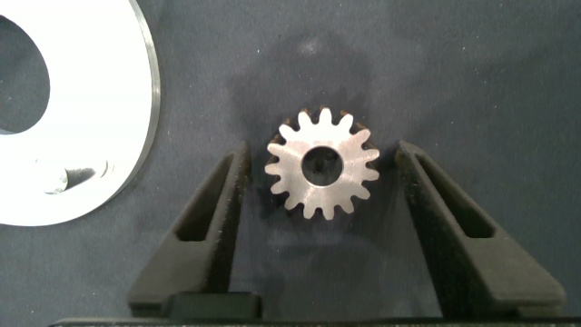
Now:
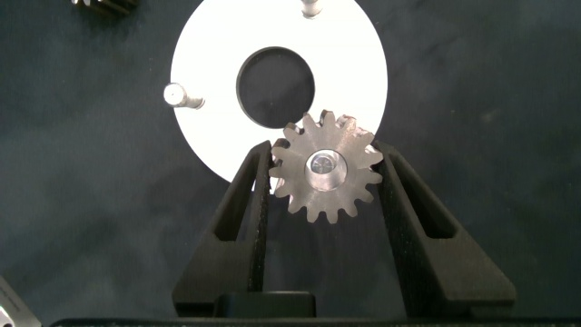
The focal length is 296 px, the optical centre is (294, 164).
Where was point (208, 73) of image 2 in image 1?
out of view
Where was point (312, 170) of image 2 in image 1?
moved
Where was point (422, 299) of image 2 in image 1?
on the gripper
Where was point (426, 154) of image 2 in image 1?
[242, 123]
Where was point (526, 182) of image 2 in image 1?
[393, 131]
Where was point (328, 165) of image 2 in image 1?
moved
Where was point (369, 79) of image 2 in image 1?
[117, 31]
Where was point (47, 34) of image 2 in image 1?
out of view
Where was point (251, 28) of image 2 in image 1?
out of view
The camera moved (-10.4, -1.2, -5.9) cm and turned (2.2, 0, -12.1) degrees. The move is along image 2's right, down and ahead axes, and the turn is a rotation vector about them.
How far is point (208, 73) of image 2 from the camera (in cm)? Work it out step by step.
Same point in image 1: out of view, so can't triangulate
Depth by eye ≈ 18.7 cm
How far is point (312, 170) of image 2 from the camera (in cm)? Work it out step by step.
Same point in image 1: it moved, so can't triangulate
Depth by eye ≈ 11.3 cm
